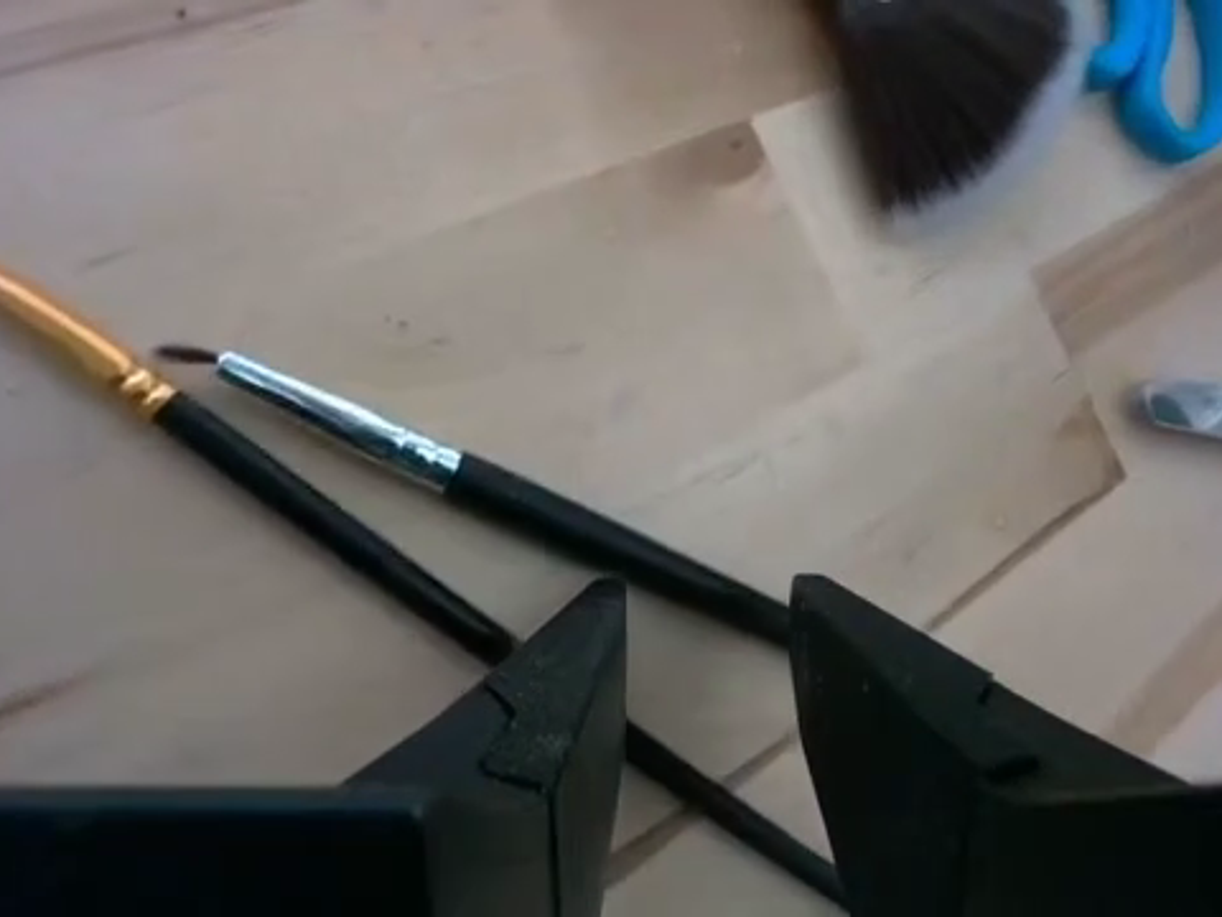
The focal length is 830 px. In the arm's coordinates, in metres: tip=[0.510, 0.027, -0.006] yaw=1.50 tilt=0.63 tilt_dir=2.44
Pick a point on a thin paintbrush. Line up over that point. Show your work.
Thin paintbrush: at (413, 589)
Spot straight below the gripper: (689, 608)
Gap right in the image ≈ -0.038 m
Gap up in the image ≈ 0.002 m
Image right, in the arm's axes = (cos(yaw), sin(yaw)) = (cos(1.50), sin(1.50)) = (0.071, 0.997)
Image up, in the arm's axes = (-sin(yaw), cos(yaw)) = (-0.997, 0.071)
Move = gap right × image right + gap up × image up = -0.038 × (0.071, 0.997) + 0.002 × (-0.997, 0.071) = (-0.005, -0.038) m
New position = tip + move = (0.510, 0.027) + (-0.005, -0.038) = (0.505, -0.011) m
Length of the move = √((-0.005)² + (-0.038)²) = 0.038 m
Lined up before moving (within 0.02 m)? 0.038 ≥ 0.02, so no
